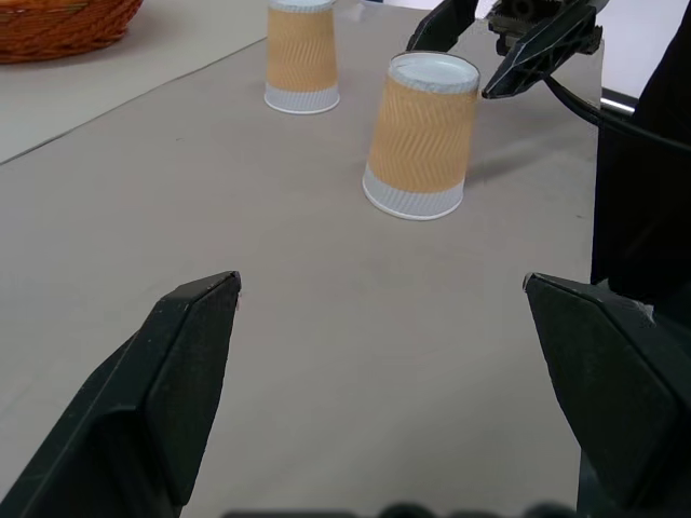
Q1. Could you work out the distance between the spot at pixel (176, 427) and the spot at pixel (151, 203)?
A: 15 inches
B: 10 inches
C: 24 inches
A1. B

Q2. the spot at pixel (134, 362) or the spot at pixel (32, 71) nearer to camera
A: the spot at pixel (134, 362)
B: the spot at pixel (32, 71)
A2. A

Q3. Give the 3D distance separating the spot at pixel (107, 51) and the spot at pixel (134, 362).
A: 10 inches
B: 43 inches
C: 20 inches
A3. C

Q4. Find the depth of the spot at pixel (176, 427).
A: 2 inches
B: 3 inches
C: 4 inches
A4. B

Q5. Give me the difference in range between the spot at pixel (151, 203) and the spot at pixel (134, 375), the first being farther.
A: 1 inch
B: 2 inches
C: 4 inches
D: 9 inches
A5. D

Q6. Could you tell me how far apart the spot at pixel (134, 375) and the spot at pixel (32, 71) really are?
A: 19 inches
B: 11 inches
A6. A

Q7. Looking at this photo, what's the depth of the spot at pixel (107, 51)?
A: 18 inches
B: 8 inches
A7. A

